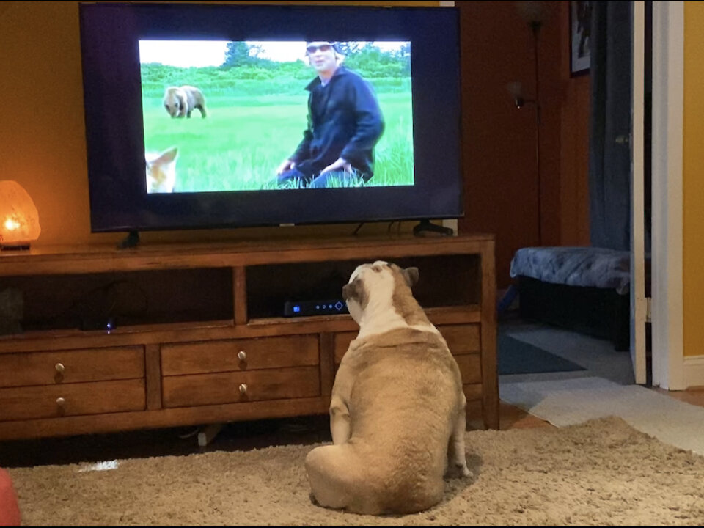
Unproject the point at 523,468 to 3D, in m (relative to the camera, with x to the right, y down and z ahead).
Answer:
(0.47, 0.56, 2.45)

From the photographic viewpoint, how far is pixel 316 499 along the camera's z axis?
2168 millimetres

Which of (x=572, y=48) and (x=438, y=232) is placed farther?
(x=572, y=48)

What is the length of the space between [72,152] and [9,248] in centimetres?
45

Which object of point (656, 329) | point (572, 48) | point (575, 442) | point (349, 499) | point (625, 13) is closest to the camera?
point (349, 499)

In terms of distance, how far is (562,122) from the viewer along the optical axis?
6121 millimetres

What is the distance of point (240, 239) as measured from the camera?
124 inches

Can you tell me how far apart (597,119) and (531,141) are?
0.86 meters

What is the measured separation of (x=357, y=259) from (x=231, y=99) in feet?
2.26

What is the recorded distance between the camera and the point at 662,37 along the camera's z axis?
11.5 feet

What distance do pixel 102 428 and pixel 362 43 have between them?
148 cm

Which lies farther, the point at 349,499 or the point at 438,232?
the point at 438,232

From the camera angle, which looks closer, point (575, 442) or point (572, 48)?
point (575, 442)

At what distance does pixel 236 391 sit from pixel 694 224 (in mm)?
1966

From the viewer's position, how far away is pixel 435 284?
10.7 feet

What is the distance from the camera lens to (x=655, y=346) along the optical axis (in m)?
3.62

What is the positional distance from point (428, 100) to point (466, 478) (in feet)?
4.29

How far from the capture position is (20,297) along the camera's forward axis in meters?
2.74

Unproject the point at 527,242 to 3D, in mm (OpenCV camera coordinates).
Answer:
(1206, -149, 6126)

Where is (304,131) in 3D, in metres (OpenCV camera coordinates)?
(-0.16, -0.44, 2.97)

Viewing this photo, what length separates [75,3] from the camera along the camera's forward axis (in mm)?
3023

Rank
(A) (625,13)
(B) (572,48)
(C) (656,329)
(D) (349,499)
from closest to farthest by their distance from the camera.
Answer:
1. (D) (349,499)
2. (C) (656,329)
3. (A) (625,13)
4. (B) (572,48)

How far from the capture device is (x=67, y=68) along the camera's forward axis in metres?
3.04
